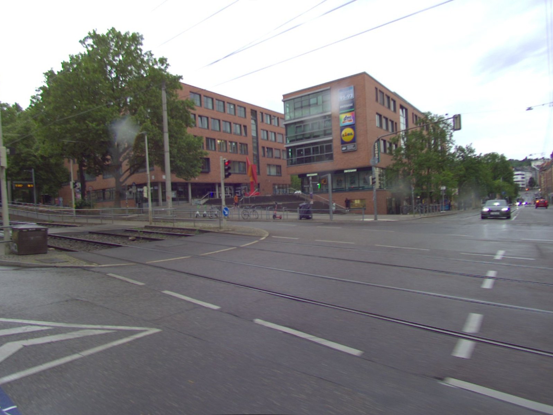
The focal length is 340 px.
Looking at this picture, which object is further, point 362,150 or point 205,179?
point 205,179

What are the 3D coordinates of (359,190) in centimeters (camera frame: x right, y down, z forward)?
(1075, -217, 4572)

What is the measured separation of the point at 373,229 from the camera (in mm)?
16181

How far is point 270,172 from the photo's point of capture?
69.7 metres

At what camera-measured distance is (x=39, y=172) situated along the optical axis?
45943mm

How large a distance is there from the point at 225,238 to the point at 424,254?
6.86 metres

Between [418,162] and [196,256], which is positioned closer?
[196,256]

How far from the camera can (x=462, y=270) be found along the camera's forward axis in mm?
6818

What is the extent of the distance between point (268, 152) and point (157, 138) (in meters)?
39.7

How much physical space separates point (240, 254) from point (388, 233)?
716cm

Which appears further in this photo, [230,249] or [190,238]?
[190,238]

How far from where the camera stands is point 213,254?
30.7 ft

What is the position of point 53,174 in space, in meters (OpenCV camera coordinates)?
(-33.02, -4.77, 49.13)

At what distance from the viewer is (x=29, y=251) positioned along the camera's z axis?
31.6 ft

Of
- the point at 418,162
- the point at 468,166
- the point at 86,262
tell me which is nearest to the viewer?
the point at 86,262

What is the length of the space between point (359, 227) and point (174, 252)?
10382 mm

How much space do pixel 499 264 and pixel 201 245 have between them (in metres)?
8.00

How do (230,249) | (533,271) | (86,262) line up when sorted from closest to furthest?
1. (533,271)
2. (86,262)
3. (230,249)

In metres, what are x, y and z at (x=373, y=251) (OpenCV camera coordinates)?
(2.52, 1.11, 9.22)

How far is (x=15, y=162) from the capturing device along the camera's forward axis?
45.0 metres

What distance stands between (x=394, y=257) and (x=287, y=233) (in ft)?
21.1

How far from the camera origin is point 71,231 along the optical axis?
17.7m

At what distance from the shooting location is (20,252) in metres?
9.43
